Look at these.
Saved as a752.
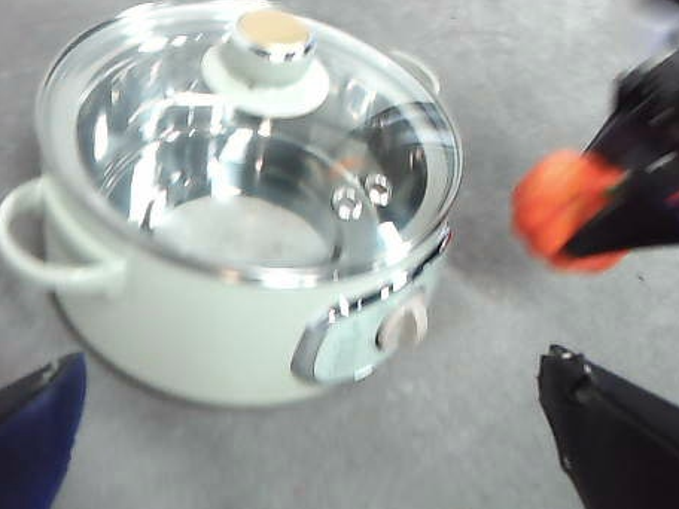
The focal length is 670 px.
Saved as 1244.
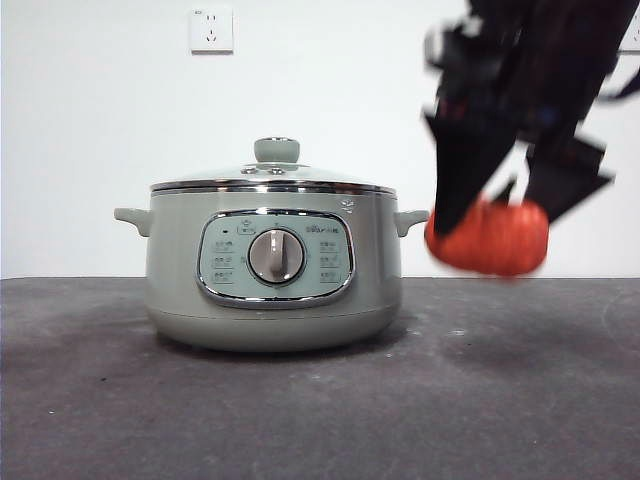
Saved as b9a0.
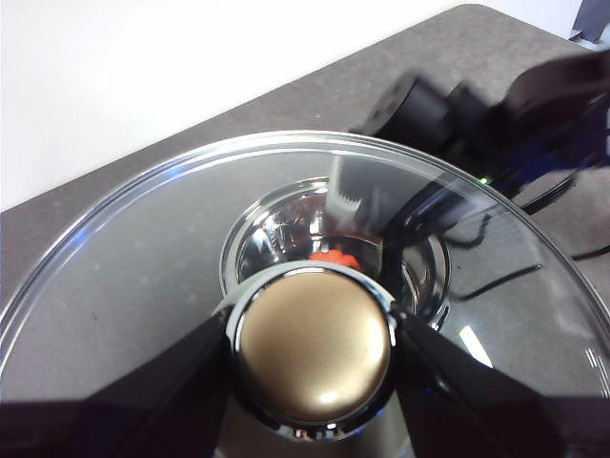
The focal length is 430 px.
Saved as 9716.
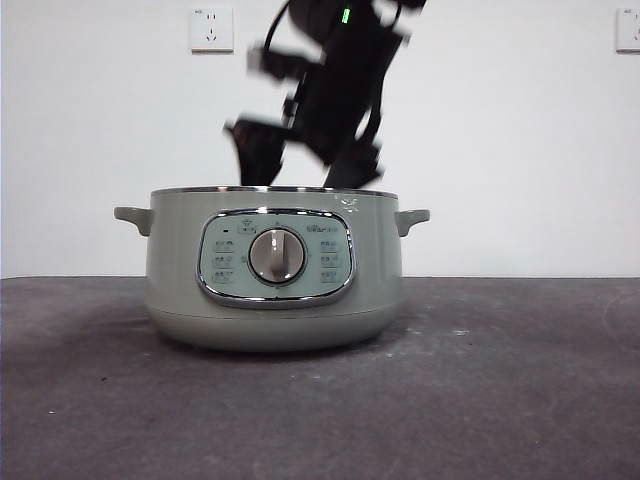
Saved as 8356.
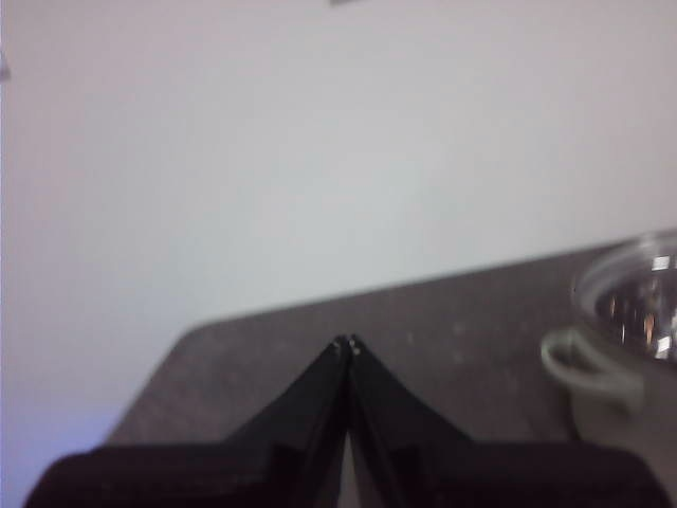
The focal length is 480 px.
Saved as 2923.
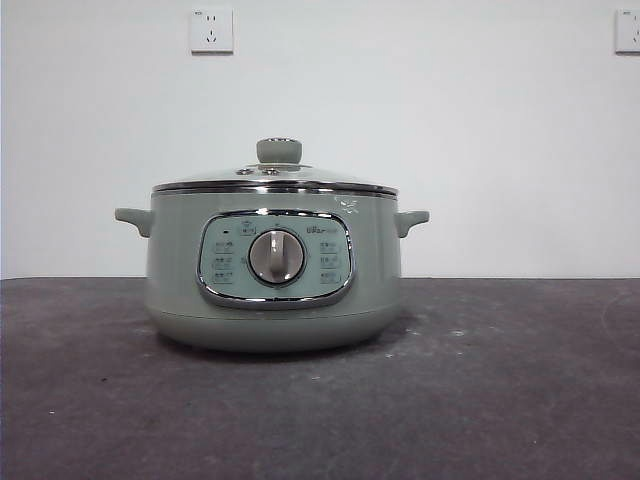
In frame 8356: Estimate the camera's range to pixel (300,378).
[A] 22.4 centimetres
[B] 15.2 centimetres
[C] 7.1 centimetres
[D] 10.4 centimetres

D

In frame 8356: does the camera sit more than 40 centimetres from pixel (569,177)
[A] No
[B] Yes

B

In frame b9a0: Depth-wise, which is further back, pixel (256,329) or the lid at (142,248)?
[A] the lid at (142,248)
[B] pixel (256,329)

A

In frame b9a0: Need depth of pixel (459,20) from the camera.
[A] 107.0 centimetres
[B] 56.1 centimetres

A

